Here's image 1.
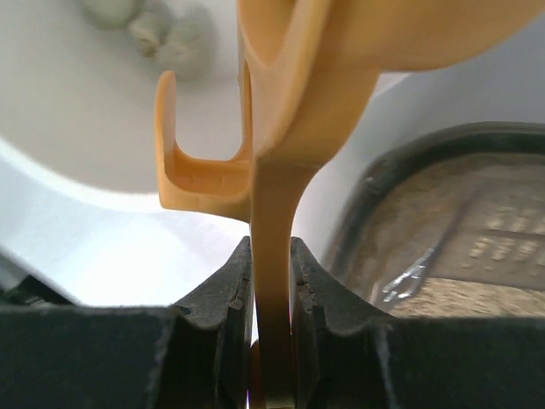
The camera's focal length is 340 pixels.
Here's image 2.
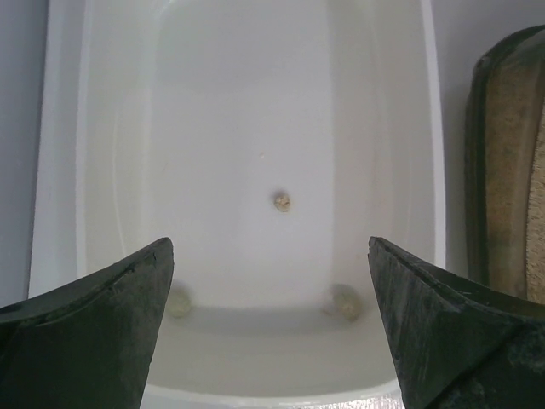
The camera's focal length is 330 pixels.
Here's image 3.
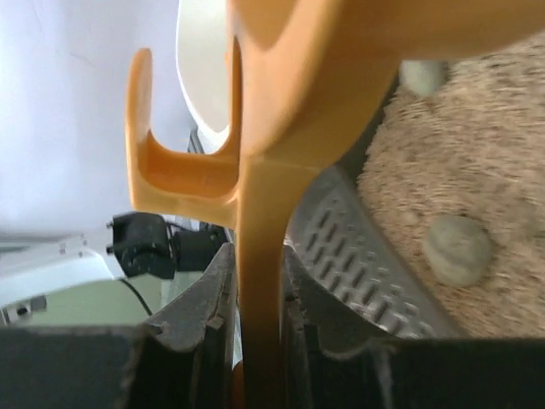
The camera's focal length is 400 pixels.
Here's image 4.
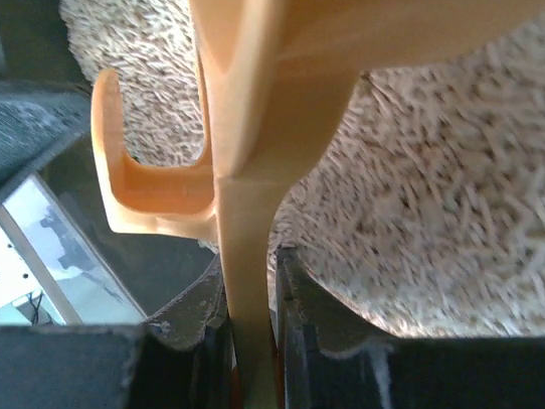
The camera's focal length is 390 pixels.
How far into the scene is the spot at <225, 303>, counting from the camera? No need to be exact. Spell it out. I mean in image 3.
ten centimetres
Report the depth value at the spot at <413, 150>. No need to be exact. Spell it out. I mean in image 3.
twenty-two centimetres
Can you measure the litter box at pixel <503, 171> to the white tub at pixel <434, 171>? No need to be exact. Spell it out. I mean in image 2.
six centimetres
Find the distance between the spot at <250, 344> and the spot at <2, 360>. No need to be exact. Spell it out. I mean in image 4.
seven centimetres
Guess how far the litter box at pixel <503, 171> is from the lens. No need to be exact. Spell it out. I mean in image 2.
twenty-nine centimetres
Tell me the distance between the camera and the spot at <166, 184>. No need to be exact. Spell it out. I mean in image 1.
thirteen centimetres
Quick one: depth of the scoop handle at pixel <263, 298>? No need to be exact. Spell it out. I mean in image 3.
ten centimetres
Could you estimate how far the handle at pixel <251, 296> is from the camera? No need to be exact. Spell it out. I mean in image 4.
nine centimetres
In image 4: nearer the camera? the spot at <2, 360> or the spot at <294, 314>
the spot at <2, 360>
